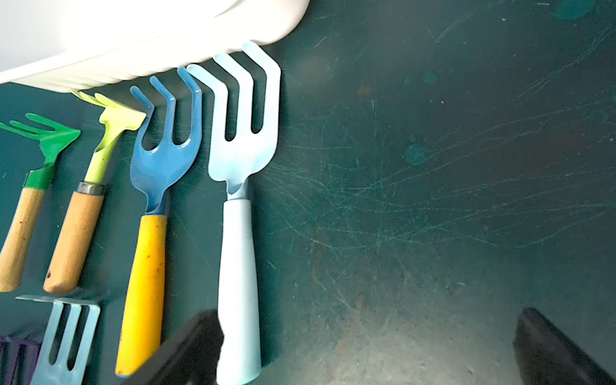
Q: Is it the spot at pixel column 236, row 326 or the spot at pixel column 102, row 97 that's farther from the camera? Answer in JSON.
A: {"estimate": "spot at pixel column 102, row 97"}
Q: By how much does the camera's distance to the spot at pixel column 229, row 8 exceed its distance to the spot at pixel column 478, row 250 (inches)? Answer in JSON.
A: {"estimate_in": 1.1}
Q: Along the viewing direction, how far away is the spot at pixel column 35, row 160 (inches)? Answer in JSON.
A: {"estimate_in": 16.7}
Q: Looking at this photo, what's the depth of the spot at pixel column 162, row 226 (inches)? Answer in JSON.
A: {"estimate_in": 11.5}
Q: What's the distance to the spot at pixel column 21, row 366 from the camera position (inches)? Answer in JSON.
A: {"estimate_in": 14.6}
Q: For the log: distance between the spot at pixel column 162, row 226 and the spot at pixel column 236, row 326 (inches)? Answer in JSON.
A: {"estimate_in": 4.2}
